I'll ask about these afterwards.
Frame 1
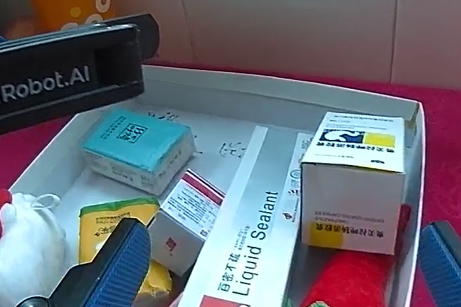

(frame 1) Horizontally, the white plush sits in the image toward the left.
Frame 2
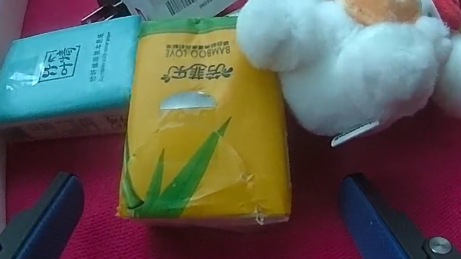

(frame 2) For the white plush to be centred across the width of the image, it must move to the left.
